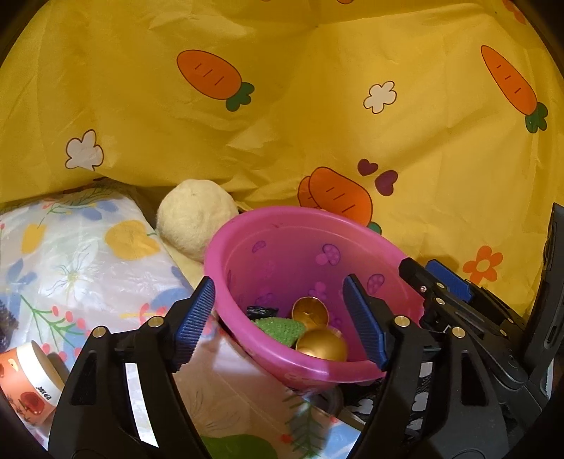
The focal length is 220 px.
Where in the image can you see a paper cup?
(28,381)

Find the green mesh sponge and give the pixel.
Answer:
(282,328)

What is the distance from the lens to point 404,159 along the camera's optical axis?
0.310 metres

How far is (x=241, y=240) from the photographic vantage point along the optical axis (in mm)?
247

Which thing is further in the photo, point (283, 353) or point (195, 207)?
point (195, 207)

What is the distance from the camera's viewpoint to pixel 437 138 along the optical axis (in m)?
0.259

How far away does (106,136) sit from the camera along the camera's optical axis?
0.682ft

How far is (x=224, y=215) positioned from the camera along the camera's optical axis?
0.329m

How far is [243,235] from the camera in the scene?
0.247m

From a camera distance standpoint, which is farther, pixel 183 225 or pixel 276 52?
pixel 276 52

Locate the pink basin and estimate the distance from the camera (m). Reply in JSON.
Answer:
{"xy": [282, 244], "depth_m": 0.308}

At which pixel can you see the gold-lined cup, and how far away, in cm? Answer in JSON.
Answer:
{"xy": [323, 344], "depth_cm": 22.9}

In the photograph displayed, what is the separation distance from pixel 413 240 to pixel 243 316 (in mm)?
351

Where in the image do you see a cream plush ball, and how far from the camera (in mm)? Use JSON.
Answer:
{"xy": [194, 219], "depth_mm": 298}

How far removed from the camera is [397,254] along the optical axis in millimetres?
254

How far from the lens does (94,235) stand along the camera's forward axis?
20.1 cm

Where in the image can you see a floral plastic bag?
[81,261]

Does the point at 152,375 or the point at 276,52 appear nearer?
the point at 152,375

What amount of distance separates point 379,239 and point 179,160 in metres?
0.366

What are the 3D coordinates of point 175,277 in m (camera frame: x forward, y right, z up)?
(0.222, -0.120, -0.060)

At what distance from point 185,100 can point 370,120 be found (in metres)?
0.329

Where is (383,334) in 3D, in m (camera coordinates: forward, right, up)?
(0.065, 0.038, -0.040)

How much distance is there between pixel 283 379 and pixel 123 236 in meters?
0.252
